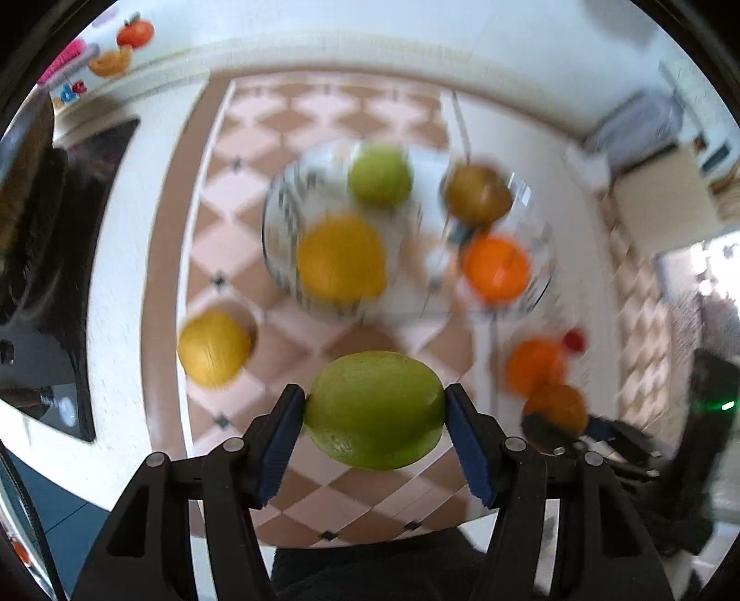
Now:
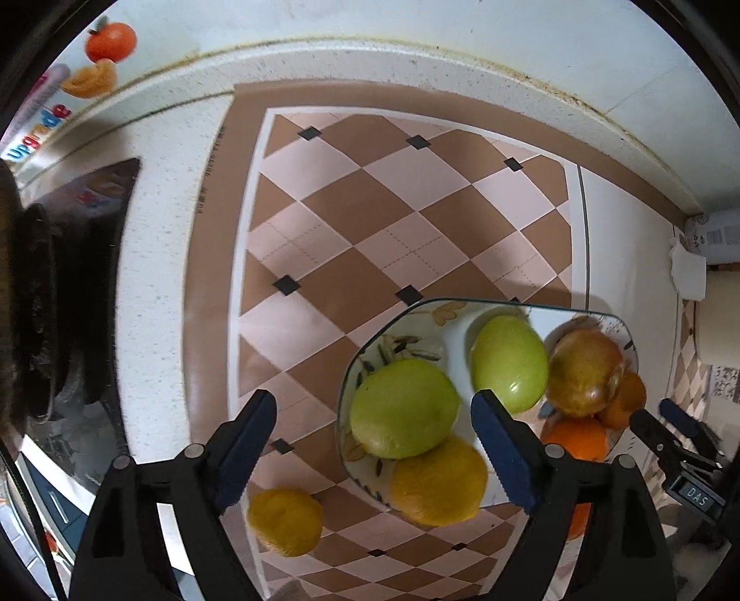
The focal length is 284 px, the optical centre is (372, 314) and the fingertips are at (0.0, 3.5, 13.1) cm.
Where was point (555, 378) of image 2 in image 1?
[453, 199]
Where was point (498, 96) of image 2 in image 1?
[383, 57]
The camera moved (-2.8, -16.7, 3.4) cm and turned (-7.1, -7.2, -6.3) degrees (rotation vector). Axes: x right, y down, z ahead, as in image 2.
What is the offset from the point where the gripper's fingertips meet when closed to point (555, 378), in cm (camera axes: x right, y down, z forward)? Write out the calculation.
In image 1: (453, 199)
Lens distortion: too large to triangulate
Estimated depth ≈ 15.8 cm
Right of the camera ≈ 12.3 cm
Down from the camera ≈ 4.3 cm
Offset = (right, down, depth) - fingertips = (12.3, 4.3, 15.8) - (0.0, 3.5, 13.1) = (12.3, 0.8, 2.7) cm
Between the fingers? no
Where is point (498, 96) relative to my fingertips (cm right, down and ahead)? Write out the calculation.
In image 1: (383, 57)
Lens distortion: too large to triangulate
Estimated depth ≈ 17.3 cm
Right of the camera ≈ 10.9 cm
Down from the camera ≈ -18.9 cm
Offset = (right, down, depth) - fingertips = (10.9, -18.9, 17.3) - (0.0, 3.5, 13.1) = (10.9, -22.4, 4.2) cm
Between the fingers? no
